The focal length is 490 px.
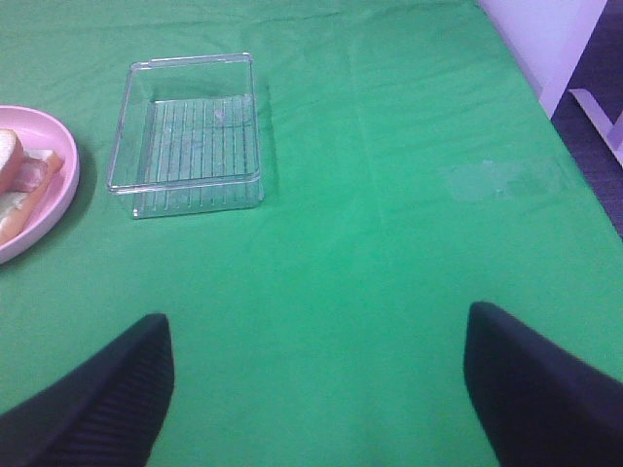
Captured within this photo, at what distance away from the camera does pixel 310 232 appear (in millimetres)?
440

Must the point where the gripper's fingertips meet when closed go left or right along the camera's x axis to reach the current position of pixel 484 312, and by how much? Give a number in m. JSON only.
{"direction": "right", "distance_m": 0.039}

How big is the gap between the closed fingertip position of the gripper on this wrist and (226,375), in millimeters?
259

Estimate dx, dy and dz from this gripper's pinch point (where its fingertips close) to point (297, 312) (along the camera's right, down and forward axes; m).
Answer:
(-0.011, 0.046, 0.268)

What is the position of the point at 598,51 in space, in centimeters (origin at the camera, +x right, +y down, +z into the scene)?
(103.7, -59.8, 177.9)

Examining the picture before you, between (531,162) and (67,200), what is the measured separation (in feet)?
1.468

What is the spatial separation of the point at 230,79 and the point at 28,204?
249mm

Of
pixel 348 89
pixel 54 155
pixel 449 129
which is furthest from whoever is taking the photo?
pixel 348 89

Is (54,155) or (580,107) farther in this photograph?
(580,107)

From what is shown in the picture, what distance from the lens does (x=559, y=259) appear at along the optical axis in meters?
0.419

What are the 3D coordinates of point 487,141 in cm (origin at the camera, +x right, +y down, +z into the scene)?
(18.5, -7.9, 51.4)

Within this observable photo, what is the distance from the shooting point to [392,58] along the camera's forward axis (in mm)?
612

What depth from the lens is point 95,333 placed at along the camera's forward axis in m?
0.379

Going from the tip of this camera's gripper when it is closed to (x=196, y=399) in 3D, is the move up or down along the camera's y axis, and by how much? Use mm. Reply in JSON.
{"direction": "down", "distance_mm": 99}

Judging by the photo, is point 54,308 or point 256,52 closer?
point 54,308

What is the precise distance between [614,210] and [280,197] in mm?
1208

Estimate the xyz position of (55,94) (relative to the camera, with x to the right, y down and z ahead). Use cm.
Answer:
(-29.7, -14.1, 57.1)

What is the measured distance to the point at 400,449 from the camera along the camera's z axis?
0.324 m

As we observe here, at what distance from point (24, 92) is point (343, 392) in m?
0.501

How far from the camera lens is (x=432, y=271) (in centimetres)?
41.2

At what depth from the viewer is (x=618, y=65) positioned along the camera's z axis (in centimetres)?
172.3

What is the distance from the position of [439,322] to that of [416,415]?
2.97 inches

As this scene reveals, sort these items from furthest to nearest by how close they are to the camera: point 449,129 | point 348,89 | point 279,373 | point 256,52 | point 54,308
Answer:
point 256,52, point 348,89, point 449,129, point 54,308, point 279,373

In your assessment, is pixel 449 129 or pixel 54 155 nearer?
pixel 54 155

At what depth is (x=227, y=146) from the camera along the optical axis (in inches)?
20.11

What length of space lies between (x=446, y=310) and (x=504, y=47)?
401 mm

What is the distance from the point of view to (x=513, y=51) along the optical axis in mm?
648
